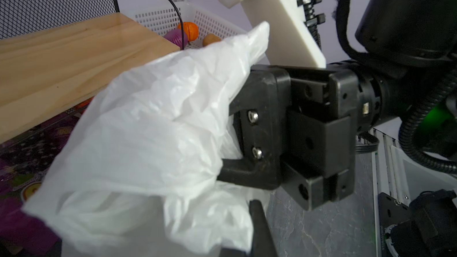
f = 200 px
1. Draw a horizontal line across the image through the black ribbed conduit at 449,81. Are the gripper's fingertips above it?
No.
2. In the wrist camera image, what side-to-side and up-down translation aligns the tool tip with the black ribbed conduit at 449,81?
That's 12.9 cm to the right and 4.5 cm up.
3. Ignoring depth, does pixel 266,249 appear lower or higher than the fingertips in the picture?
In the picture, pixel 266,249 appears lower than the fingertips.
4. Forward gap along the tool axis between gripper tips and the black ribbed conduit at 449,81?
Around 5.0 cm forward.
